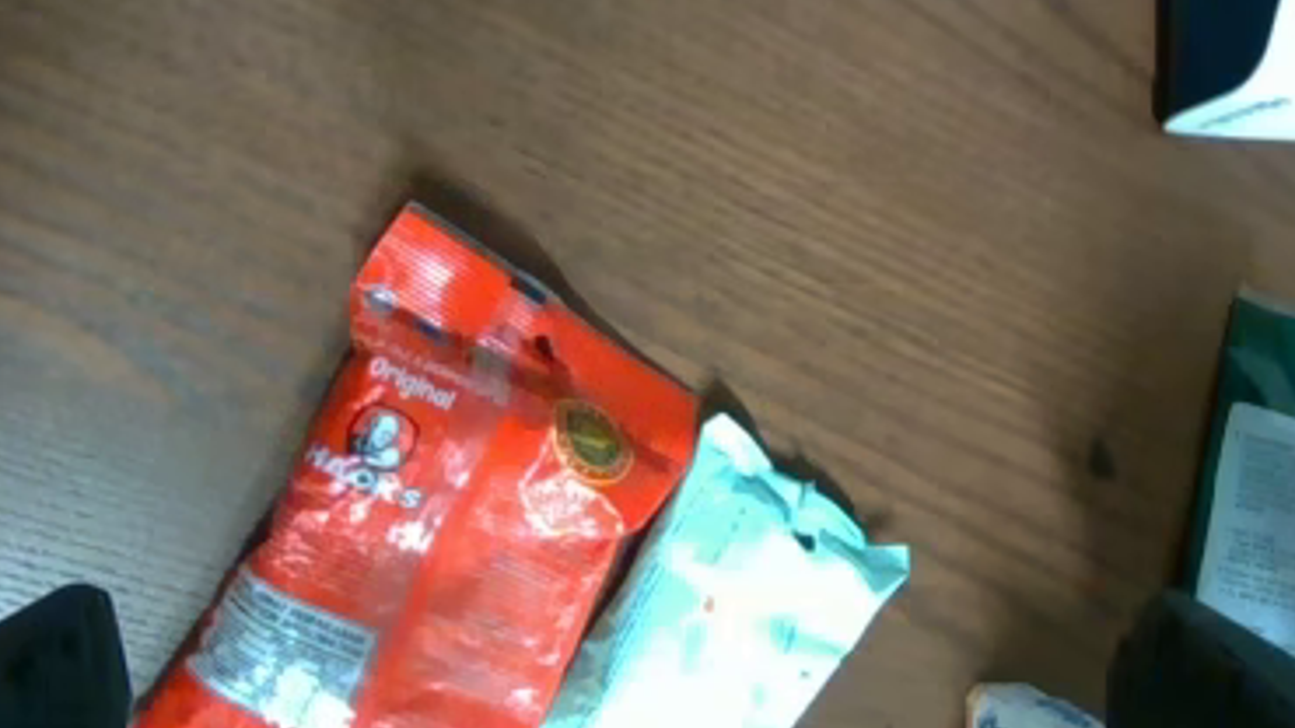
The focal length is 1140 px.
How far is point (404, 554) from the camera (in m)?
0.303
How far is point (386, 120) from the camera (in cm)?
33.5
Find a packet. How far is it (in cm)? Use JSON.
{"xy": [358, 698], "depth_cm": 29.7}
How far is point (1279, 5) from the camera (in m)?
0.359
